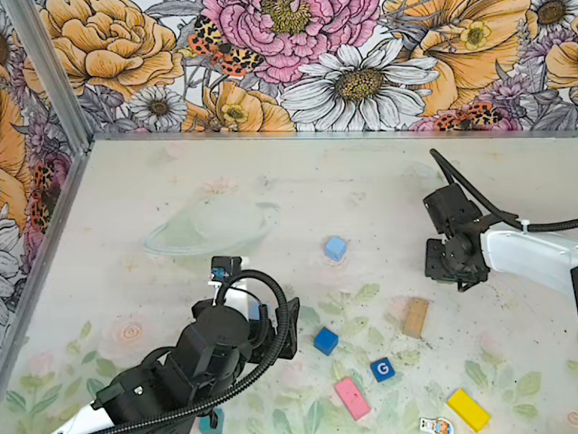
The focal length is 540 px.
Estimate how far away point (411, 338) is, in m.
0.931
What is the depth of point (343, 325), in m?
0.951
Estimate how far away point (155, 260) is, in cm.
103.3
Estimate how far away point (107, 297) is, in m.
0.977
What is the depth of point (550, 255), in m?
0.604
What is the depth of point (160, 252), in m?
1.046
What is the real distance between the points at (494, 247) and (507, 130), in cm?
65.7
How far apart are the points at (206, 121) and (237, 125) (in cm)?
6.9
